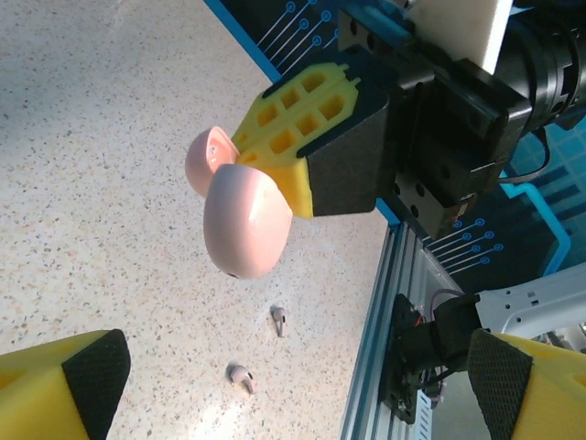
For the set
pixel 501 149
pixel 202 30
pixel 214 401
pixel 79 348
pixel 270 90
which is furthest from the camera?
pixel 202 30

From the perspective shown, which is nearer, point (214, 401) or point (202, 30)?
point (214, 401)

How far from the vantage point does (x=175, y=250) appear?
1.169 feet

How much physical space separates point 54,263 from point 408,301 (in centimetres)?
52.9

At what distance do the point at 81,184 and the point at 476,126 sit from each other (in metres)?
0.321

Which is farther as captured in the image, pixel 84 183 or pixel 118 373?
pixel 84 183

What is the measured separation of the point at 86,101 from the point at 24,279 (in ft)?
0.637

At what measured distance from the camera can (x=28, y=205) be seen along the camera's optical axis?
0.925ft

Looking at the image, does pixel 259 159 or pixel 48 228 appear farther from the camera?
pixel 48 228

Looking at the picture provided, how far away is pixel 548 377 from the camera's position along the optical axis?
66 mm

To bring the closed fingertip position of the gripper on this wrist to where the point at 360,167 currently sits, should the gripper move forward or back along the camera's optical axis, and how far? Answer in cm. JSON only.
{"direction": "forward", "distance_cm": 5.0}

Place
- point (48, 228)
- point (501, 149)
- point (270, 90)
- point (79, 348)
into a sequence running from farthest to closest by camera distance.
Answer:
point (48, 228) > point (270, 90) > point (501, 149) > point (79, 348)

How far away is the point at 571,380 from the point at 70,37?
488 millimetres

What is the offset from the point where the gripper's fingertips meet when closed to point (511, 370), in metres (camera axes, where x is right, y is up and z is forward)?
(0.045, 0.002, -0.018)

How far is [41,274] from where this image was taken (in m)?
0.267

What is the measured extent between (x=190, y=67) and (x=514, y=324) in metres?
0.535

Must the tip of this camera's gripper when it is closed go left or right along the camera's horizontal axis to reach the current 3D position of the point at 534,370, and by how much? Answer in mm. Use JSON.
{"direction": "right", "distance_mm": 46}

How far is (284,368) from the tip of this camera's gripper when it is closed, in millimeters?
317

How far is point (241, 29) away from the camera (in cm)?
67.1

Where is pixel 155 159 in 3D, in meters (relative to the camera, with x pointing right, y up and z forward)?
(-0.151, 0.065, 0.389)

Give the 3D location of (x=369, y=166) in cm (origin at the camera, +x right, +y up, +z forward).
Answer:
(3.1, 2.2, 14.5)

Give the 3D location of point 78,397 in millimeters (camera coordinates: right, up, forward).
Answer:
(-45, -37, 74)

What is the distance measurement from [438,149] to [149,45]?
454 mm

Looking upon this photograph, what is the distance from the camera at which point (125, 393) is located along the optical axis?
27.0 centimetres

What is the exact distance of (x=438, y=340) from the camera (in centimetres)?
48.2

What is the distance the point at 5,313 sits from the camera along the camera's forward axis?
9.53 inches

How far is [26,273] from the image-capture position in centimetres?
26.0
